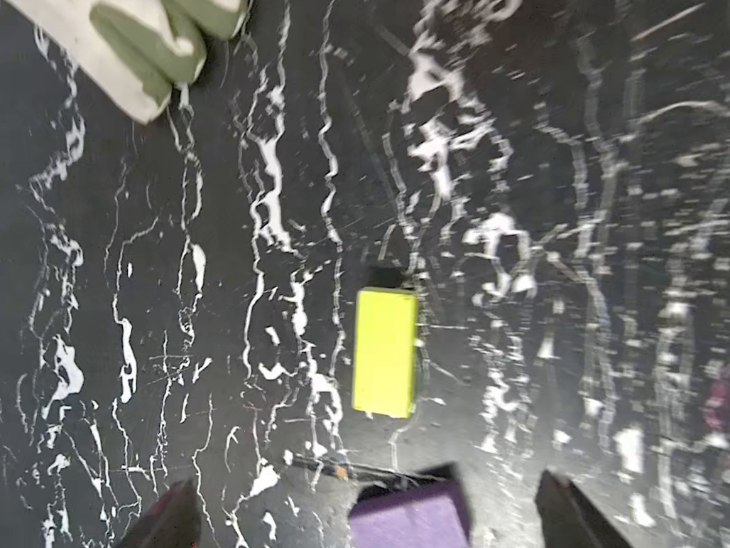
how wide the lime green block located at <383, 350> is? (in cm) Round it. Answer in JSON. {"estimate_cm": 3}
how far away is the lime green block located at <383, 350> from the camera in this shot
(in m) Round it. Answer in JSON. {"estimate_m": 0.25}
